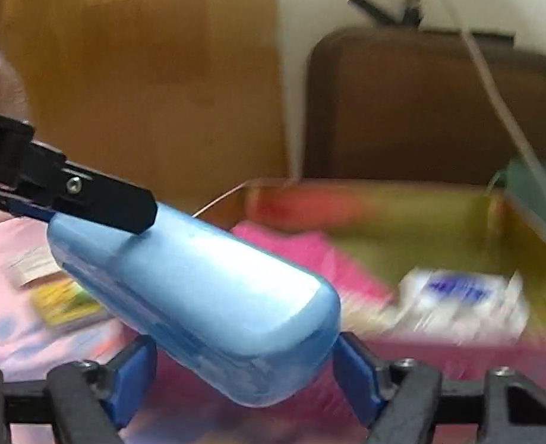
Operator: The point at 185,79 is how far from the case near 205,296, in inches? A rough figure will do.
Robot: Approximately 19 in.
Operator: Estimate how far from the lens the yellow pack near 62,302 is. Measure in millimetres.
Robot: Approximately 362 mm.
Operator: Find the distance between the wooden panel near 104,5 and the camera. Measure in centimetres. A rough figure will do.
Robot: 53 cm from the camera.
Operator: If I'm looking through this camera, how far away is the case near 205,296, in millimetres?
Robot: I'd say 137 mm.
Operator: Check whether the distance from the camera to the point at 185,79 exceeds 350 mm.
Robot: Yep
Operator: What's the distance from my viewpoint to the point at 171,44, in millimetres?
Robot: 540 mm, roughly.
